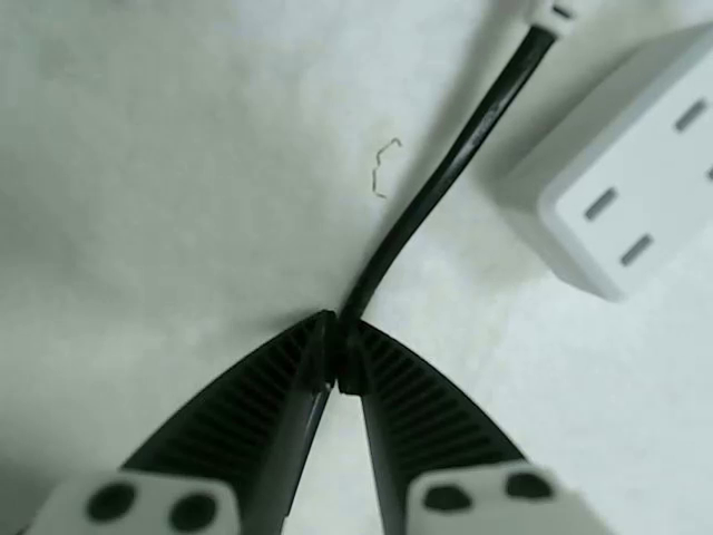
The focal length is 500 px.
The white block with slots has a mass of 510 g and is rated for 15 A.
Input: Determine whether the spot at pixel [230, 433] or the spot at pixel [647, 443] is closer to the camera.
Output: The spot at pixel [230, 433]
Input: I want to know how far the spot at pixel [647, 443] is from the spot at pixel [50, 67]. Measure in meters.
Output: About 0.172 m
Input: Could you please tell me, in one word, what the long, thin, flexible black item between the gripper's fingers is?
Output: Cable
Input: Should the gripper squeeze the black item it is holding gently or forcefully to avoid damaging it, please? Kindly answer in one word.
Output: Gently
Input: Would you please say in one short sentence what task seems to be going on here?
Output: The gripper seems to be moving a black cable near a white power outlet block.
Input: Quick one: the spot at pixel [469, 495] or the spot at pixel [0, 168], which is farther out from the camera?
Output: The spot at pixel [0, 168]
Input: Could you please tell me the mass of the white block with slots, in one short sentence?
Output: The white block with slots has a mass of 510 g.
